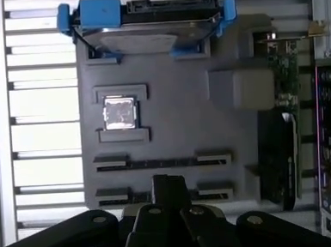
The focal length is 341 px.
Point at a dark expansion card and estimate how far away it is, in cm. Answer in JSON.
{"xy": [280, 156], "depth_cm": 30.8}
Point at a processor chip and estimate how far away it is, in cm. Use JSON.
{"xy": [118, 113], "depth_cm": 36.2}
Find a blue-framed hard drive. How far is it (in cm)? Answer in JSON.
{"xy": [144, 26], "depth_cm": 22.8}
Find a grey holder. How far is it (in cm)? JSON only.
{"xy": [169, 130], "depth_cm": 37.4}
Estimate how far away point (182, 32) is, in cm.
24.9
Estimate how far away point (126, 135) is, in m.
0.364
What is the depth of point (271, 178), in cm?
32.6
